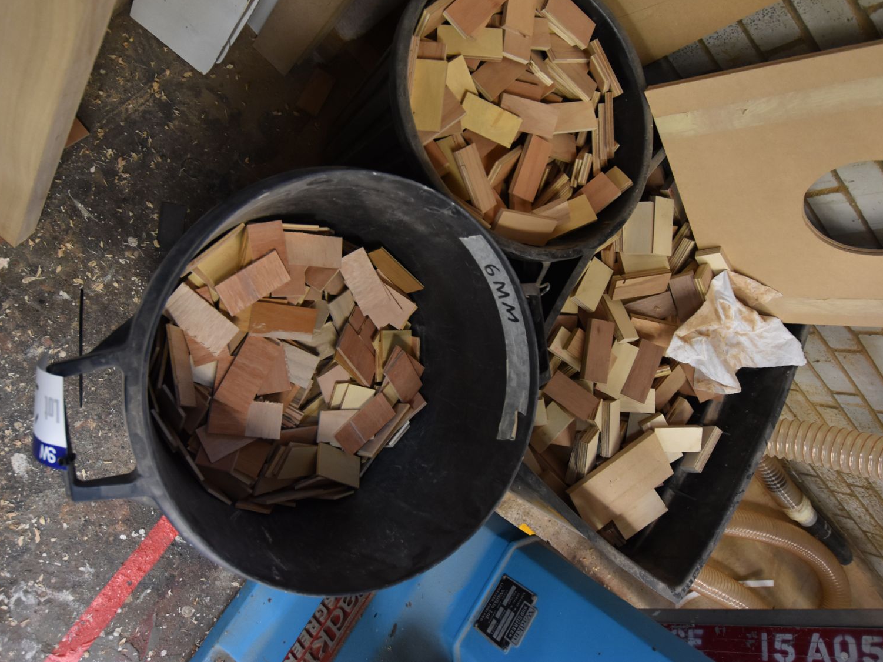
Question: Grasp planning: width of the crumpled paper?
Answer: About 16.6 cm.

Question: From the camera, how far is the plywood offcut pile located at <625, 375>?
Answer: About 105.7 cm.

Question: Could you tell me how long the white paper tag located at <508, 324> is in the real world?
Answer: About 21.3 cm.

Question: So how far away from us is the crumpled paper in this picture?
Answer: About 106.0 cm.

Question: how far between the plywood offcut pile located at <625, 375> and the crumpled paper located at <733, 335>
Answer: About 15.7 cm.

